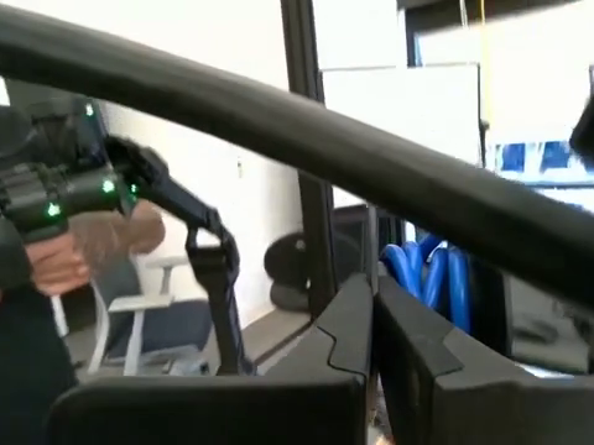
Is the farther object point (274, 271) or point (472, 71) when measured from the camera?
point (472, 71)

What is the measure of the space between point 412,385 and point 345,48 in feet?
10.551

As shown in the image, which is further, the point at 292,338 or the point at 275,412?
the point at 292,338

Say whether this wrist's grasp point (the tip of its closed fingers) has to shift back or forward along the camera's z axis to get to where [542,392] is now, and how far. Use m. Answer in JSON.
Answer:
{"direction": "back", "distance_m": 0.076}

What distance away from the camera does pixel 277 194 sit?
3380mm

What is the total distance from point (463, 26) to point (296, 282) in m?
2.570

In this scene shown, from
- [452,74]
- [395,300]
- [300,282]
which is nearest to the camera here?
[395,300]

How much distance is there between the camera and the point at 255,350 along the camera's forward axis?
2855mm

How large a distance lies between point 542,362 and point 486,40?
2.967 meters

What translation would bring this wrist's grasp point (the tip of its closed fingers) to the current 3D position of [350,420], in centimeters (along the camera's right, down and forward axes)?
(-1.6, -0.2, -7.4)

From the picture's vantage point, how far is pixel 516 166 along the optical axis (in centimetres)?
296.6

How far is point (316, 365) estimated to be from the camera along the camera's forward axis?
0.060 m

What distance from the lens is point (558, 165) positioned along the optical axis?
9.144 feet

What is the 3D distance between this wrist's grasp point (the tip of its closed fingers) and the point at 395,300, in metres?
0.024

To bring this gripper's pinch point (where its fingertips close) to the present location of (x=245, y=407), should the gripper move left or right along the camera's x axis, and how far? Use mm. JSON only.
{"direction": "left", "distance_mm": 25}

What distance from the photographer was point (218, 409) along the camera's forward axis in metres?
0.034

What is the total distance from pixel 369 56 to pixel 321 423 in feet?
11.023

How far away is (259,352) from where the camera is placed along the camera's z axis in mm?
2830

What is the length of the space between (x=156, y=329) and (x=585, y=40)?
3250mm

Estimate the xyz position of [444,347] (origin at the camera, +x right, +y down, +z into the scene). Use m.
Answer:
(0.024, 0.020, 0.063)

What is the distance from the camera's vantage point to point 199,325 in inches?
79.09

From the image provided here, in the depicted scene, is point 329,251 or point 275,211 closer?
point 329,251

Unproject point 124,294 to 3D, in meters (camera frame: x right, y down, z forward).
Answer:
(-0.829, 0.351, 2.005)

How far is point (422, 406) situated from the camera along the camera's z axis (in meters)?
0.060

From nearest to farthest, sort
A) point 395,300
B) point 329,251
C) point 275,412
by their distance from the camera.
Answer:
point 275,412, point 395,300, point 329,251

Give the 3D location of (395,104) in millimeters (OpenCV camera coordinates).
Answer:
(708, -846, 2805)

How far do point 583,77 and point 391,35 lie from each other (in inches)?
57.14
